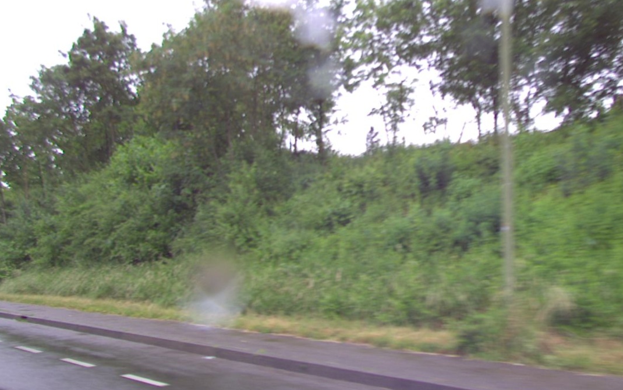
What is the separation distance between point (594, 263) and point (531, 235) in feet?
4.45

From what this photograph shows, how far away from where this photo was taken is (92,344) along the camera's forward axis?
10991mm

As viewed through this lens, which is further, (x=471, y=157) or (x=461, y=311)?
(x=471, y=157)

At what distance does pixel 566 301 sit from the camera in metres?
7.31

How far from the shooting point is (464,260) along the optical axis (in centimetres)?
1046

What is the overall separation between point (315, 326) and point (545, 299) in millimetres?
4345

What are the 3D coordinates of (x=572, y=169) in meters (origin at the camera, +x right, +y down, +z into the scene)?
(5.07, -0.49, 10.85)

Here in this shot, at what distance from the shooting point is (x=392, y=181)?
53.4ft

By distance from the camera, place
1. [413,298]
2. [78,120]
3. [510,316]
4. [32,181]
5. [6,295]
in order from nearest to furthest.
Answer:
[510,316]
[413,298]
[6,295]
[78,120]
[32,181]

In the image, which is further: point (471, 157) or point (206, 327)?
point (471, 157)

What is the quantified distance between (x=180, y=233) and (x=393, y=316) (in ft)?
34.0

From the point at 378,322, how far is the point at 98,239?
45.1 feet

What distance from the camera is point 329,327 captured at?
996 cm

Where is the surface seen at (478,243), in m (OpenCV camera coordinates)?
(2.99, 0.84, 10.07)

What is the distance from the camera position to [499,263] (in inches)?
363

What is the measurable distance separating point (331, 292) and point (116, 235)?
1136cm

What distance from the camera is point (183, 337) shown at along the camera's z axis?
33.7 feet

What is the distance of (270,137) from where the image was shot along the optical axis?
68.5ft

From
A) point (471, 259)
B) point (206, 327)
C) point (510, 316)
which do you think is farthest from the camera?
point (206, 327)

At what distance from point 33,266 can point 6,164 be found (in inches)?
689

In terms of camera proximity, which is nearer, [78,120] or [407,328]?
[407,328]

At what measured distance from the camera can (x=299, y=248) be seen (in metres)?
14.1

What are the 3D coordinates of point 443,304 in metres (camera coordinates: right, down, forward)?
(2.06, 1.65, 8.81)
